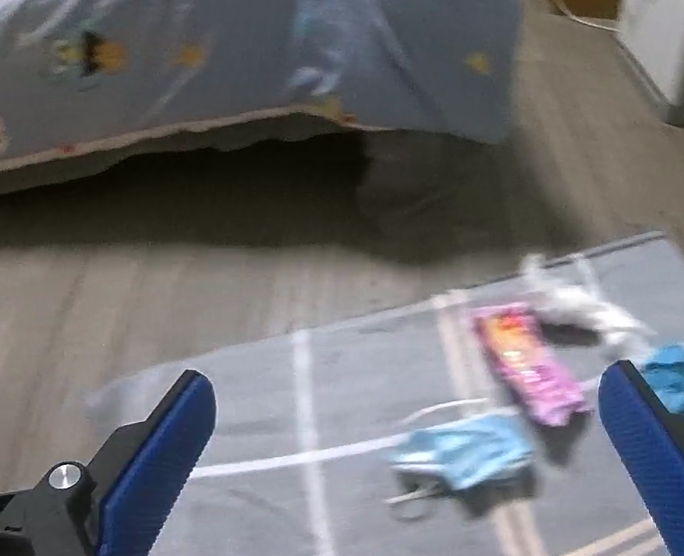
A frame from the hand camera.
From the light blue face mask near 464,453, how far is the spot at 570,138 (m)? The 3D distance between the light blue face mask near 464,453 and the spot at 570,138 comes to 0.790 meters.
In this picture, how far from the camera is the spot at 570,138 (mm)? The estimated depth of the spot at 570,138 from the camera is 853 millimeters.
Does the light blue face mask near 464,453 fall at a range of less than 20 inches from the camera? yes
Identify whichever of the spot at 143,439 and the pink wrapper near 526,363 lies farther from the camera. Comparing how far the spot at 143,439 and the pink wrapper near 526,363 are from the camera, the farther is the pink wrapper near 526,363.
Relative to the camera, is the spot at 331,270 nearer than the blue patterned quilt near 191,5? no
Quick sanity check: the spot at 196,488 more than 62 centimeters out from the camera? no
